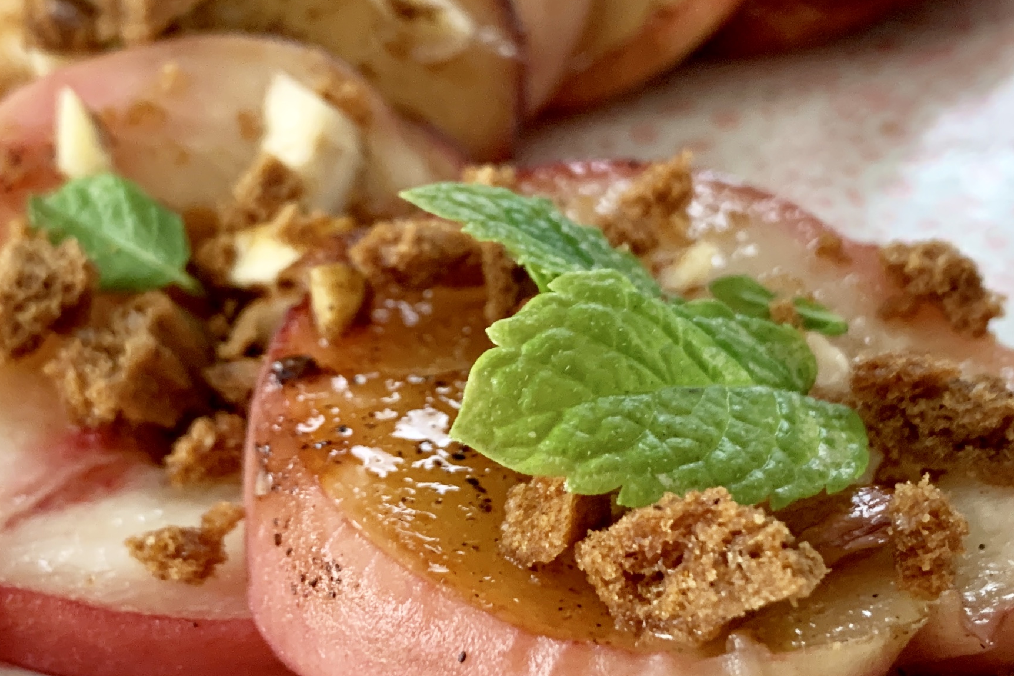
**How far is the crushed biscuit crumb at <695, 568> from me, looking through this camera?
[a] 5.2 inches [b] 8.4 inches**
[b] 8.4 inches

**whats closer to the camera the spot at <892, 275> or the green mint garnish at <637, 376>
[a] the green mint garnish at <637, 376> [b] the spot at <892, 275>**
[a] the green mint garnish at <637, 376>

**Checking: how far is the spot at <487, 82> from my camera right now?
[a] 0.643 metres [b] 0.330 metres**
[b] 0.330 metres

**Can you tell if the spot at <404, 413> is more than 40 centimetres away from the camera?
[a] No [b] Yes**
[a] No

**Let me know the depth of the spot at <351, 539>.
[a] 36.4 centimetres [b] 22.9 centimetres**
[b] 22.9 centimetres

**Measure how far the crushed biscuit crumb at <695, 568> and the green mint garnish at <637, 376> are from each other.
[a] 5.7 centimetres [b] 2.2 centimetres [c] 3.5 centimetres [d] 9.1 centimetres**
[b] 2.2 centimetres

